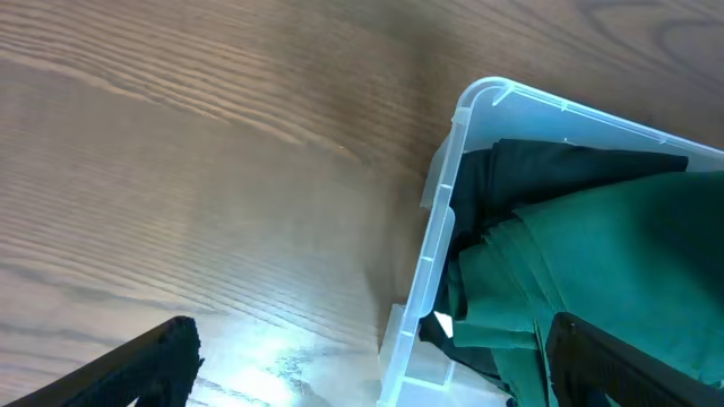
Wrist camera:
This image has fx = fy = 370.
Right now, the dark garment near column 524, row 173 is 26.7 cm from the gripper tips.
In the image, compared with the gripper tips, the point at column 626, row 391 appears lower.
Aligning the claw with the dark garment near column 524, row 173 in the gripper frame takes 13.8 cm right and 4.3 cm down.
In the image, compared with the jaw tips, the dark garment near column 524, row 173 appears higher.
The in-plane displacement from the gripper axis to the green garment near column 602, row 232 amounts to 15.9 cm right and 5.2 cm down.
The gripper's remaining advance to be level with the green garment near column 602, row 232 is 14.0 cm.
